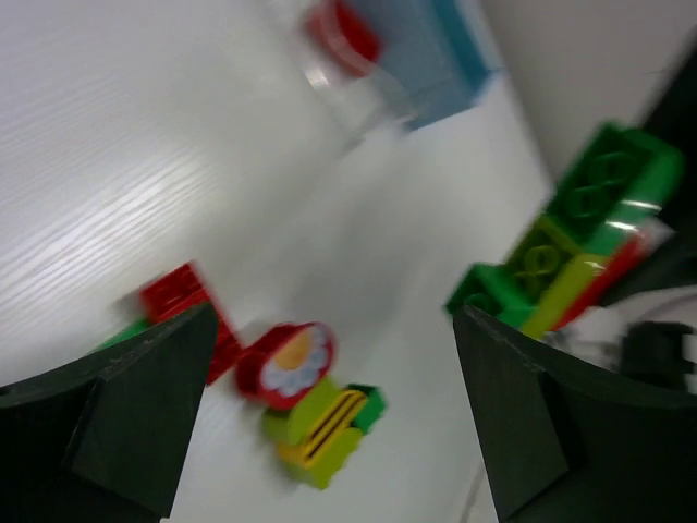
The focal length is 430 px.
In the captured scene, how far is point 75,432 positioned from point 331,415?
0.732 ft

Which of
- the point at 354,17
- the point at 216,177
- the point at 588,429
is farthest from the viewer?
the point at 354,17

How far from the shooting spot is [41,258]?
20.9 centimetres

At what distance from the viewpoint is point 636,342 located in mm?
480

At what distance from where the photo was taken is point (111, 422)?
8.7 cm

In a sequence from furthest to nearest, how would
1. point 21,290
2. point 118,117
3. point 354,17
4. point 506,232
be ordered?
1. point 506,232
2. point 354,17
3. point 118,117
4. point 21,290

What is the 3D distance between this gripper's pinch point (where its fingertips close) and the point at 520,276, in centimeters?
9.8

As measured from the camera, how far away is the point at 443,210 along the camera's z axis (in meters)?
0.46

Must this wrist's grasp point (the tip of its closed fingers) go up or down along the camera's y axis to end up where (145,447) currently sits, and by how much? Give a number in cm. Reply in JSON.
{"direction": "down", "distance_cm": 2.5}

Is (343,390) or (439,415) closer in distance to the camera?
(343,390)

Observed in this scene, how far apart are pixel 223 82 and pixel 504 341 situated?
10.51 inches

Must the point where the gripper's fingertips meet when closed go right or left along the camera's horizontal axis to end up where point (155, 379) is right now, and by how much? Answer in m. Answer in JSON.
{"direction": "left", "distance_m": 0.042}

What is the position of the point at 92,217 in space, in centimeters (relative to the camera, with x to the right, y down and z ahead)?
(-14.0, -2.4, 22.7)

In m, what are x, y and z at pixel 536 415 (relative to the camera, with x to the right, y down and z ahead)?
(0.037, 0.031, 0.085)

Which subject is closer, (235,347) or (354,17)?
(235,347)

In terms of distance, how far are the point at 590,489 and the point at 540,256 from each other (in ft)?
0.45

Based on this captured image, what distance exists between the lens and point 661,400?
0.06 m

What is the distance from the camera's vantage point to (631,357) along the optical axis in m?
0.47

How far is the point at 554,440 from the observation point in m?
0.08

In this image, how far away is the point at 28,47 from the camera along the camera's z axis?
21.6 centimetres

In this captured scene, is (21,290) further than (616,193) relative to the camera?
Yes

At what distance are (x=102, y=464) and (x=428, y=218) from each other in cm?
38.6

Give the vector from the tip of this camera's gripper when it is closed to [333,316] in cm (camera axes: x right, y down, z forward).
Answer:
(-0.8, 2.4, 18.6)

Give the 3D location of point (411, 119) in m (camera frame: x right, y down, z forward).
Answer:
(0.058, -0.141, 0.423)

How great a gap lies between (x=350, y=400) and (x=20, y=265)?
206 millimetres

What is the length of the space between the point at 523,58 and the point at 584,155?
53.9cm

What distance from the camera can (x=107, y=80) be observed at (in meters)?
0.24
